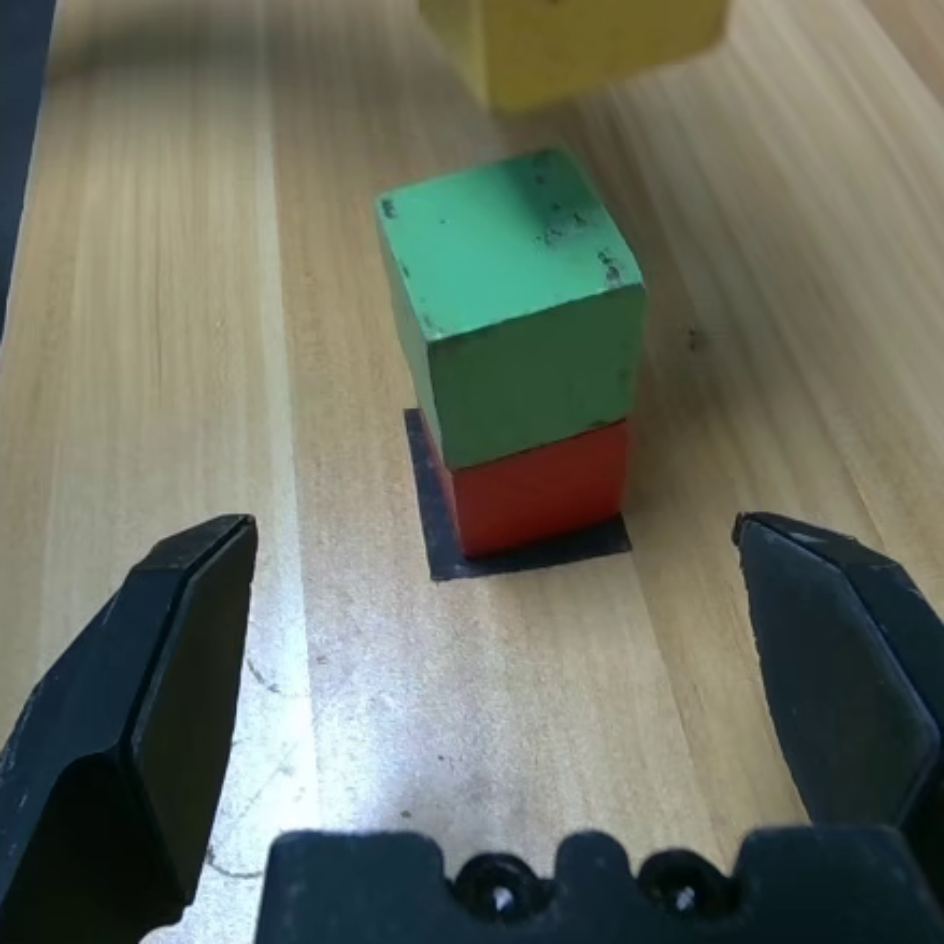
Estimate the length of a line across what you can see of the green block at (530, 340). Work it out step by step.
Physical size: about 5.5 cm
Opposite edges: (480, 168), (559, 440)
Apparent size = sqrt((559 - 480)^2 + (440 - 168)^2) = 283 px
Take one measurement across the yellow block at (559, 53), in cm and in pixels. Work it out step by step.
Physical size: about 3.9 cm
Opposite edges: (450, 53), (695, 53)
Apparent size = 695 - 450 = 245 px
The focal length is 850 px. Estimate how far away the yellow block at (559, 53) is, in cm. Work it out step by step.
Depth = focal length * physical size / apparent size = 850 * 3.9 / 245 = 13.5 cm
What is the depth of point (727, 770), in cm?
17.4
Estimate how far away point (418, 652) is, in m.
0.197
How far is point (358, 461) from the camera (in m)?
0.226
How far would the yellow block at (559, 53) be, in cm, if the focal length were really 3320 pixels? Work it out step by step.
Depth = focal length * physical size / apparent size = 3320 * 3.9 / 245 = 52.8 cm
